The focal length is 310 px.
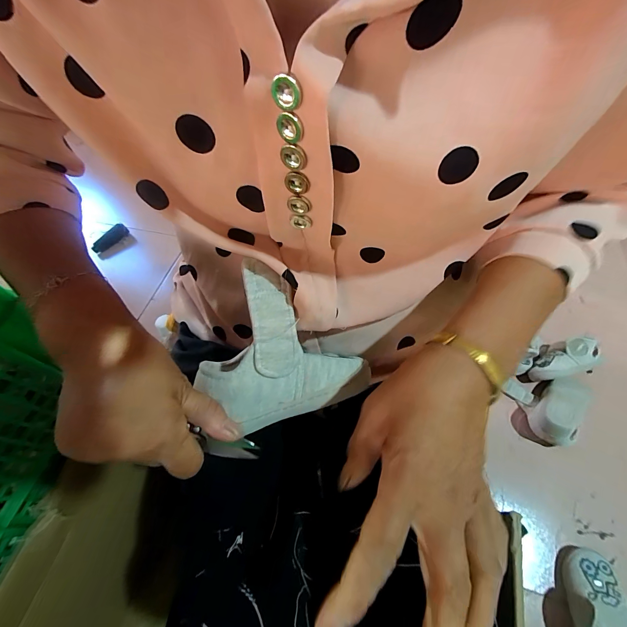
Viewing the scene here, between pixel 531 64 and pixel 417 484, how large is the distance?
19.1 cm

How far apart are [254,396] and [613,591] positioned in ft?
2.083

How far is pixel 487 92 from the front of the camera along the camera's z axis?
0.127 m

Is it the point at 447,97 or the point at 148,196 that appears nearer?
the point at 447,97

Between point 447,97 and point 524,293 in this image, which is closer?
point 447,97

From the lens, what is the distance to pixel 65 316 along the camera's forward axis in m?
0.203

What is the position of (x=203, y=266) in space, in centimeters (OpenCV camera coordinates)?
(-10.0, -4.2, 28.4)

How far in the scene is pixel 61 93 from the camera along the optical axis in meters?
0.157

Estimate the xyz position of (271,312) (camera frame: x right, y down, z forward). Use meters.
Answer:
(-0.030, -0.001, 0.227)

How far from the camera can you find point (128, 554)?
1.645 ft

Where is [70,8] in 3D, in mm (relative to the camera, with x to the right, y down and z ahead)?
(-93, -117, 121)

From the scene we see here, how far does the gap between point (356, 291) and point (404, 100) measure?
13.6cm

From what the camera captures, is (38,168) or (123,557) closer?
(38,168)

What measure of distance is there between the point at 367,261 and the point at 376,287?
23 mm

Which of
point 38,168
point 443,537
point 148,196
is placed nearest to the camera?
point 443,537

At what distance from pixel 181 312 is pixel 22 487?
0.263 m

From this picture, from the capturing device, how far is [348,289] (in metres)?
0.242

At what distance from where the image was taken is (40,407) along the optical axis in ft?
1.174

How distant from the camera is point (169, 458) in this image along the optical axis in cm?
20.1

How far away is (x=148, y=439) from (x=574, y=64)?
0.904 feet

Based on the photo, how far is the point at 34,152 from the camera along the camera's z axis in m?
0.236

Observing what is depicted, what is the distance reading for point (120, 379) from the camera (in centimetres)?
19.7

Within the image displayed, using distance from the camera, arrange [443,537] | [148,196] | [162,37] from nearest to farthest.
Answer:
[162,37] < [443,537] < [148,196]
